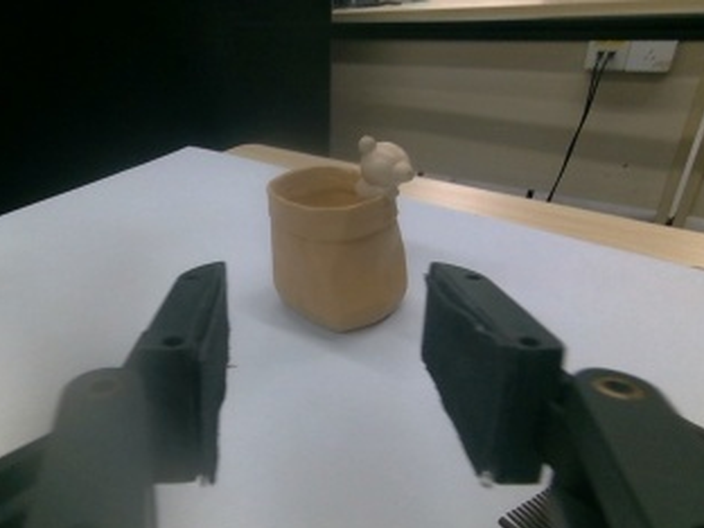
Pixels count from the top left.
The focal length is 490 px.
Question: At what distance from the camera does the pot seen at (337,256) appear (centimetres)?
Answer: Relative to the camera, the pot seen at (337,256) sits at a depth of 26.7cm.

Question: Judging by the image, how wide do you think the pot seen at (337,256) is (centimetres)?
Answer: The estimated width of the pot seen at (337,256) is 7.4cm.

